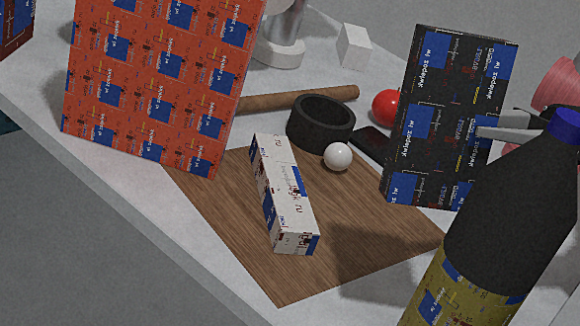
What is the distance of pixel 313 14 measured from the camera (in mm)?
1420

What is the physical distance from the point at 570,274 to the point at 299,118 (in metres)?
0.422

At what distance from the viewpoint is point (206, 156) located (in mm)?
845

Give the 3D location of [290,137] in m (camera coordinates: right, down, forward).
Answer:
(0.000, -0.036, 0.991)

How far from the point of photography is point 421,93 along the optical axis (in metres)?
0.625

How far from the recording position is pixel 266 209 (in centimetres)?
83.0

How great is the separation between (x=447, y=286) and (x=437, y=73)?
7.52 inches

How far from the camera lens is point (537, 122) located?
705mm

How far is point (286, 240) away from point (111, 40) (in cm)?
30.0

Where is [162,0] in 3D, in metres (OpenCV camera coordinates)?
(-0.138, -0.176, 0.746)

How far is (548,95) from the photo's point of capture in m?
1.048

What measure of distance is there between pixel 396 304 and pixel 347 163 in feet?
0.769

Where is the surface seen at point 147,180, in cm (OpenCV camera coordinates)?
(-17.1, 2.1, 82.9)

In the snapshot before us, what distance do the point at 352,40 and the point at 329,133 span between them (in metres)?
0.331

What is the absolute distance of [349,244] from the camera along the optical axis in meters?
0.837

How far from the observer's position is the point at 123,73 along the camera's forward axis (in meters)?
0.800

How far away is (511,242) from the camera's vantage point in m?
0.558
